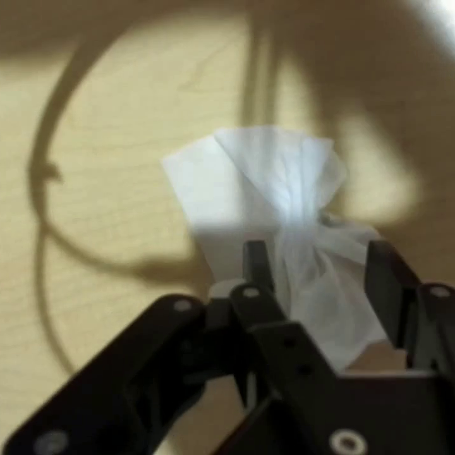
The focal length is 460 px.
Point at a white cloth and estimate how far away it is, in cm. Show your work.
Position in the image: (257, 177)
Edges: (233, 129), (348, 364)
Size in pixels = sqrt((348 - 233)**2 + (364 - 129)**2) = 262 px
Actual size ~ 11.0 cm
Depth = focal length * actual size / size in pixels = 460 * 11.0 / 262 = 19.3 cm
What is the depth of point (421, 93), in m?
0.177
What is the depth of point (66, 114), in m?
0.225
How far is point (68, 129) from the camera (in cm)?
22.5
